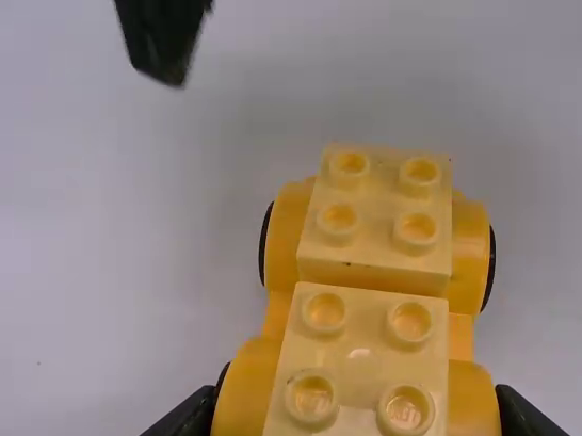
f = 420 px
(1) please estimate depth for the light yellow block at (355, 434)
Use cm. Format: JSON
Solution: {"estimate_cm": 7.0}
(2) Left/right offset of the light yellow block at (355, 434) with respect to the end effector? Use cm. Format: JSON Positive means right.
Solution: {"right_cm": 0.1}
